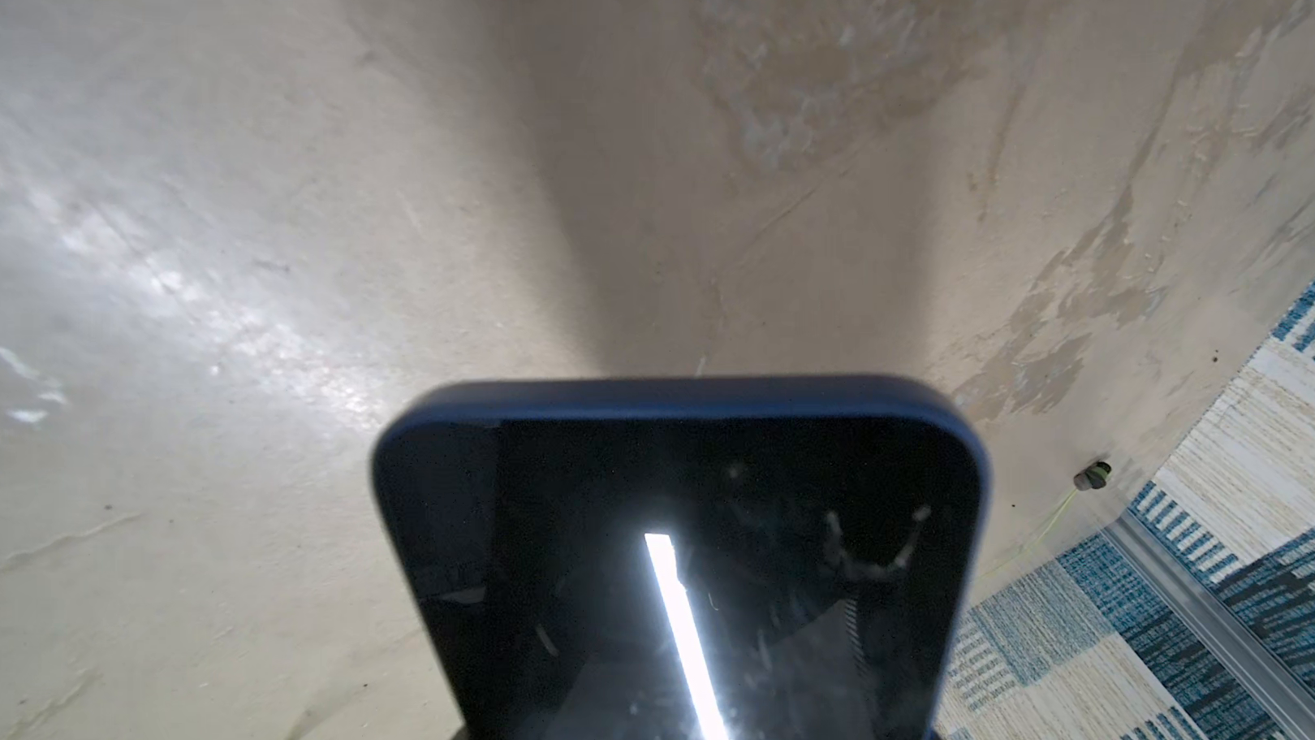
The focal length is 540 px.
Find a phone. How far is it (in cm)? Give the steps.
Position in the image: (658, 665)
Endpoints: (441, 667), (945, 659)
Size in the image = √((945 - 441)² + (667 - 659)²) = 504 px
Physical size ≈ 7.2 cm
Distance from the camera = focal length × physical size / size in the image = 540 × 7.2 / 504 = 7.7 cm
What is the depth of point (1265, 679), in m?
0.573
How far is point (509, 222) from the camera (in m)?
0.097
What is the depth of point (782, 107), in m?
0.103
